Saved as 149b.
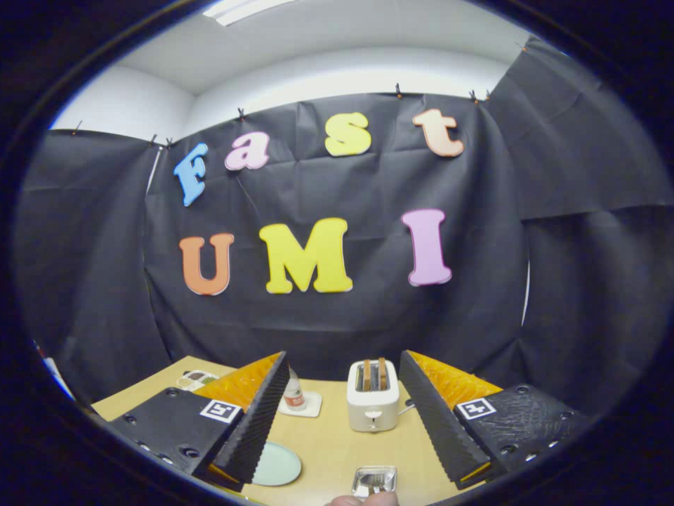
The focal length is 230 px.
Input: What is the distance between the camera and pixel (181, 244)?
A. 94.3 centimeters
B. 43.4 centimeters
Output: A.
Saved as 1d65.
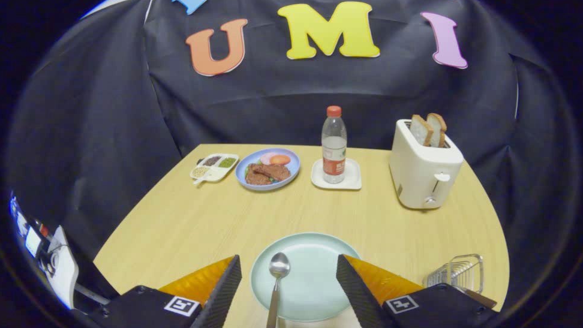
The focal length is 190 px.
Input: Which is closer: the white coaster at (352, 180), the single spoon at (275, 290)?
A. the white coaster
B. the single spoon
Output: B.
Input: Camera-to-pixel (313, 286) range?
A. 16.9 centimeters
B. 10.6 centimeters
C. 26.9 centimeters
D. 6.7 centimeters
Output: C.
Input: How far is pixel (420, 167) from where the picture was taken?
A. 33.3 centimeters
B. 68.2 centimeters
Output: A.
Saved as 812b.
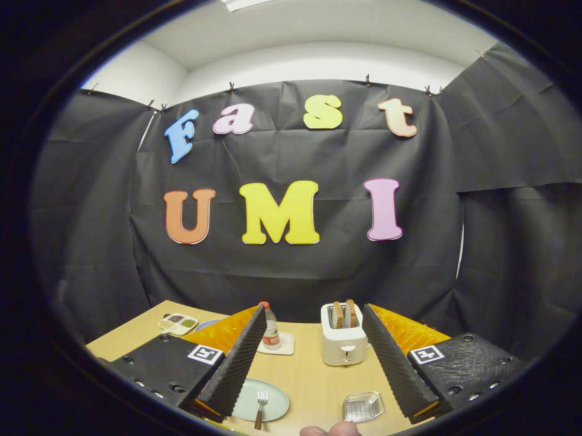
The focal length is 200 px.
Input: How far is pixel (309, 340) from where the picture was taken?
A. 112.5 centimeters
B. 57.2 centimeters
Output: B.
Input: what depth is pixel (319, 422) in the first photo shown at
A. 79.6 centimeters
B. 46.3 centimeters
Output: B.
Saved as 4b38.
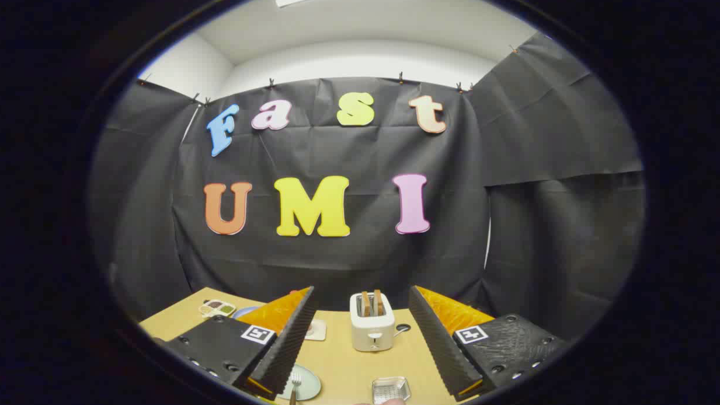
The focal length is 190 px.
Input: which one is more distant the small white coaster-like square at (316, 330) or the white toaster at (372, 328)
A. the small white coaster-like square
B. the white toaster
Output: A.
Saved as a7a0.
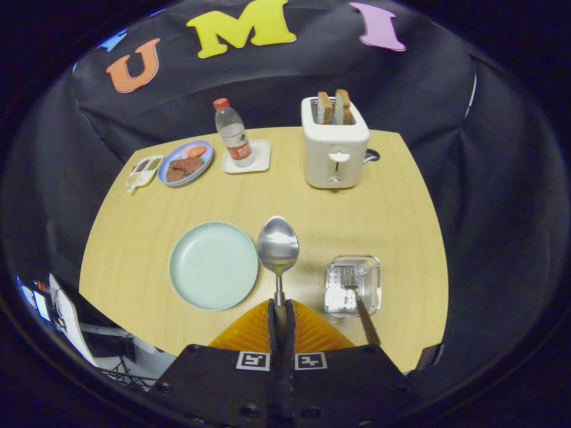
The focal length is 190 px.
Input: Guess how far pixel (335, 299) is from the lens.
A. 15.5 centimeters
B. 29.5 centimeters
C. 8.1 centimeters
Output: B.
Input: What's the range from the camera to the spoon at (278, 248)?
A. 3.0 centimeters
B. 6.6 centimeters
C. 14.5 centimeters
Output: C.
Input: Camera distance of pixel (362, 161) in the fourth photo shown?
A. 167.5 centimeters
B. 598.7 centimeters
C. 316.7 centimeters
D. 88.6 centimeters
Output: D.
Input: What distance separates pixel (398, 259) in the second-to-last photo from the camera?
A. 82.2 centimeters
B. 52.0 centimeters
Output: A.
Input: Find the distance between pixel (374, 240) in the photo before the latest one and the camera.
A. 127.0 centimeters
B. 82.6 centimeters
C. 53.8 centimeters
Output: B.
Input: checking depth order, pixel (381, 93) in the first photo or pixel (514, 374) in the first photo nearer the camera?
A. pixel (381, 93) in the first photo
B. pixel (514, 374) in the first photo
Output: B.
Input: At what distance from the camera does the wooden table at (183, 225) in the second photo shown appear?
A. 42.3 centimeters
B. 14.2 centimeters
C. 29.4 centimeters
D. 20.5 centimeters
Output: A.
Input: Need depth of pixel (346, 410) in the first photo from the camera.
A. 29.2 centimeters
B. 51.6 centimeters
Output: B.
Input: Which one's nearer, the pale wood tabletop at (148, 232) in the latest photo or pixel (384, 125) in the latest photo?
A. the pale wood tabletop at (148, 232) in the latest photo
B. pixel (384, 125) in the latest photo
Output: A.
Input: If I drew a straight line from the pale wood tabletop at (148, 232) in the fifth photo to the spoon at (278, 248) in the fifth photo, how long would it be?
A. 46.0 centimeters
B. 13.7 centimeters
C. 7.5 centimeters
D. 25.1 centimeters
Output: A.
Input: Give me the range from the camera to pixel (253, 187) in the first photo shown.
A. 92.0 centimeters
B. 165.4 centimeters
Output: A.
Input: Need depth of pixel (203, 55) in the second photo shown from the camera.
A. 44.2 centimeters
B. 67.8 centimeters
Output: B.
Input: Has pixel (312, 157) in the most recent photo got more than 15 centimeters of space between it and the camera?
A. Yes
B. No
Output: A.
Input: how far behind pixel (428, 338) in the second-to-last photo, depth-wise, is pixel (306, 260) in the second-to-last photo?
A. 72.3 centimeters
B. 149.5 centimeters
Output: A.
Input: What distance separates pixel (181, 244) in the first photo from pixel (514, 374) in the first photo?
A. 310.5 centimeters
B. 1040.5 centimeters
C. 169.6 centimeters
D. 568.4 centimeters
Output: C.
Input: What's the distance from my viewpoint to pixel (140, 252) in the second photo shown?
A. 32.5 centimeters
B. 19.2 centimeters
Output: A.
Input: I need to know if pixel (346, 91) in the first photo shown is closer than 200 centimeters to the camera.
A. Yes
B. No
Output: A.
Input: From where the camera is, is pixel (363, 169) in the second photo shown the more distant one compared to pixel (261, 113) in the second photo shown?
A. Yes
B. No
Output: B.
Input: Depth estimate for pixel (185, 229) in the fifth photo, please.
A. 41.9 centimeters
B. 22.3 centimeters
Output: A.
